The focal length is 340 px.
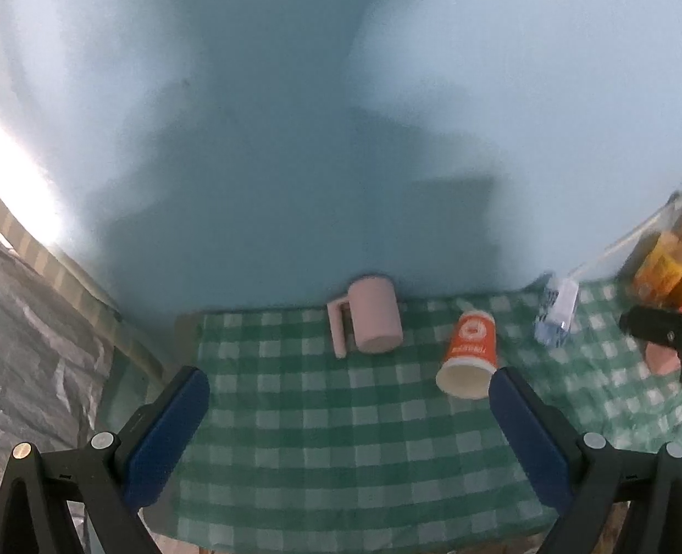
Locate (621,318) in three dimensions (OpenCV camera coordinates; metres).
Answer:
(0.517, 0.081, 0.463)

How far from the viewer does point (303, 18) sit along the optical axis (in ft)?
0.781

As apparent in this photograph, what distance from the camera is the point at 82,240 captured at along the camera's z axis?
1.425 feet

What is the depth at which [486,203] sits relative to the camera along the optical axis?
0.405 m

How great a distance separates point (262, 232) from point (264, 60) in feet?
0.750

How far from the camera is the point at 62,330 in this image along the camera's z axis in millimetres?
444

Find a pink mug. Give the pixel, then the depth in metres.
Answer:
(375,321), 0.470 metres

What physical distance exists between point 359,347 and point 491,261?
0.799 ft

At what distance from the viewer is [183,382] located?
3.82 inches

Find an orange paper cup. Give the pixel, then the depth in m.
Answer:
[470,354], 0.410 m

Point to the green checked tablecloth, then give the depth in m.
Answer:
(339, 449), 0.417 m

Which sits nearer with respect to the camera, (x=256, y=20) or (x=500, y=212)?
(x=256, y=20)

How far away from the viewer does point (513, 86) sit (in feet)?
0.923

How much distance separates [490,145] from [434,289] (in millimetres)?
265

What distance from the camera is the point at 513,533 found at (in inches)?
12.00

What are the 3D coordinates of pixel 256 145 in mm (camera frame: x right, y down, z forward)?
(-93, -143, 341)

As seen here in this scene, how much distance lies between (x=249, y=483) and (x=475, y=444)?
1.027ft

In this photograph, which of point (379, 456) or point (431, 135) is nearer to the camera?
point (431, 135)

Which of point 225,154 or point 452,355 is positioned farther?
point 452,355

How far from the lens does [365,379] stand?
48.1 cm
